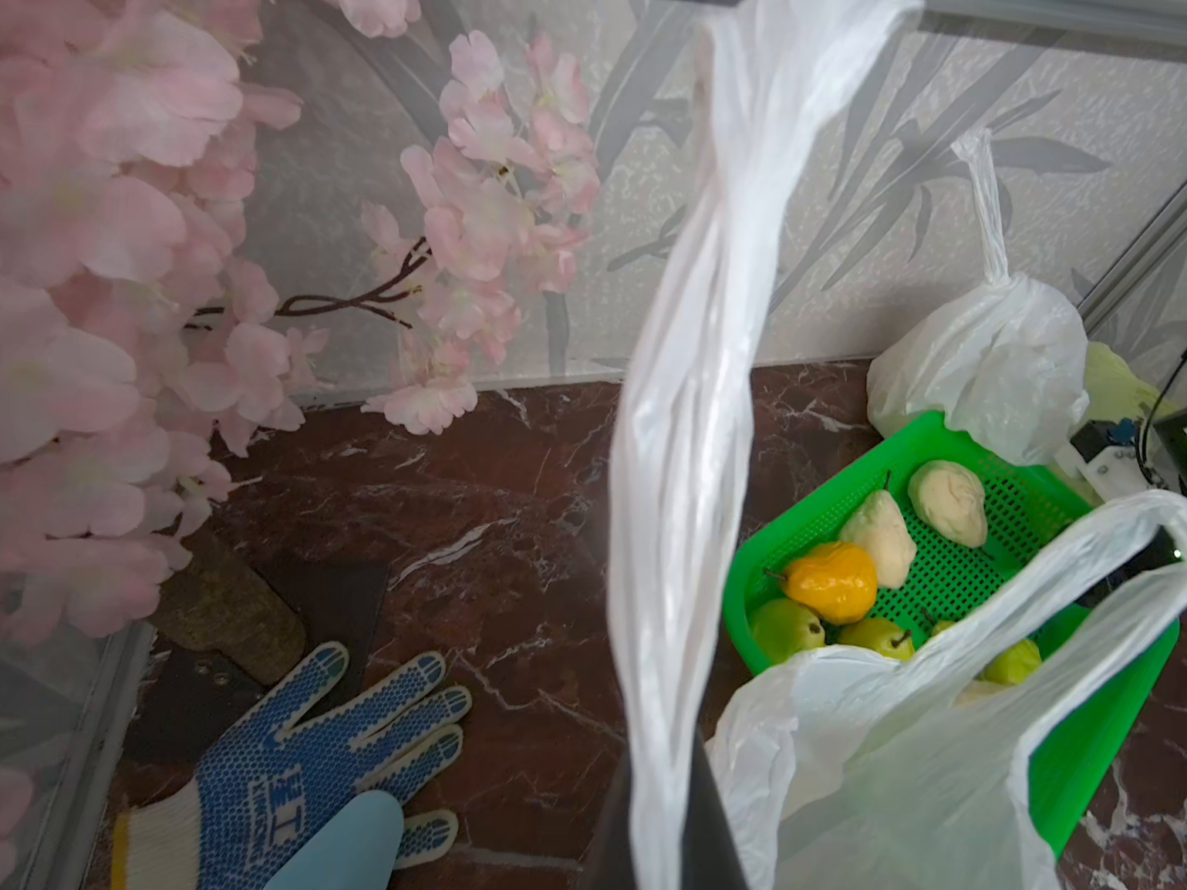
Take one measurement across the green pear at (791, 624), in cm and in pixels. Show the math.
Physical span ≈ 5.6 cm
Opposite edges: (754, 640), (816, 615)
Apparent span = √((816 - 754)² + (640 - 615)²) = 67 px
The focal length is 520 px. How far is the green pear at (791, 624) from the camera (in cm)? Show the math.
Distance = focal length · physical span / apparent span = 520 · 5.6 / 67 = 43.5 cm
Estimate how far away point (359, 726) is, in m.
0.39
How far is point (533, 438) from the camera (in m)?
0.57
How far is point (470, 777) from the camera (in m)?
0.39
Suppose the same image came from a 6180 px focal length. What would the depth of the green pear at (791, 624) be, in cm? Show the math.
Distance = focal length · physical span / apparent span = 6180 · 5.6 / 67 = 516.5 cm
